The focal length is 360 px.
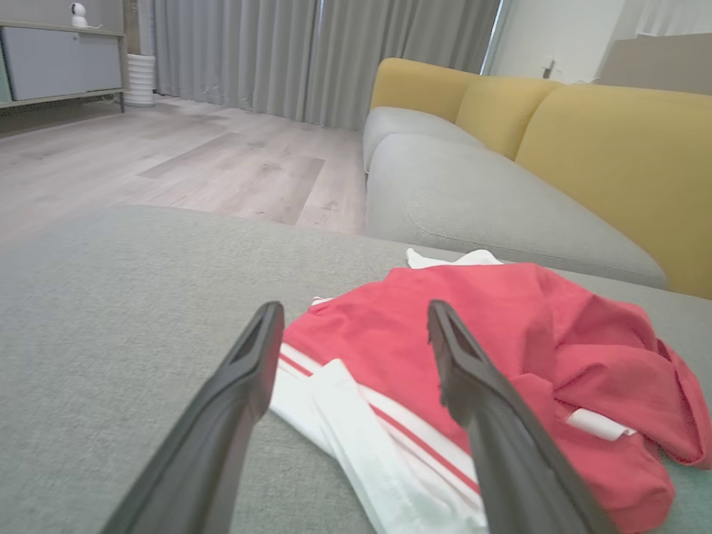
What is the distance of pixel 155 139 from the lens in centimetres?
207.8

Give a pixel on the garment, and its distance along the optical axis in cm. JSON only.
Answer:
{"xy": [507, 322], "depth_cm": 22.9}

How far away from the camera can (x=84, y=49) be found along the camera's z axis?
2.035 meters

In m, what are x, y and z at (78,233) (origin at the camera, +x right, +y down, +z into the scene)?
(-0.289, -0.036, 0.370)

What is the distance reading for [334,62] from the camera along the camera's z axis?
3.344 metres

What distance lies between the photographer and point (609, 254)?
0.679 m

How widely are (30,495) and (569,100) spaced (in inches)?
63.45

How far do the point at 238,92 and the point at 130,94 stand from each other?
1.030 meters

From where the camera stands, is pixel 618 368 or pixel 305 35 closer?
pixel 618 368

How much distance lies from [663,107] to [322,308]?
3.495 ft

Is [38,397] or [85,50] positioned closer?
[38,397]

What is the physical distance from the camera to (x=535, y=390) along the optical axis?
0.185 m

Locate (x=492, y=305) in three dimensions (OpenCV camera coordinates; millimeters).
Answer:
(94, 27, 247)

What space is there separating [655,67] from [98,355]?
1.837 m

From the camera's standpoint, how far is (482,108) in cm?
211.4

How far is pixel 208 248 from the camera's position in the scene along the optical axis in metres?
0.370

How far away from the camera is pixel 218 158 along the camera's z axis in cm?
196.9

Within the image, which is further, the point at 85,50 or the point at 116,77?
the point at 116,77
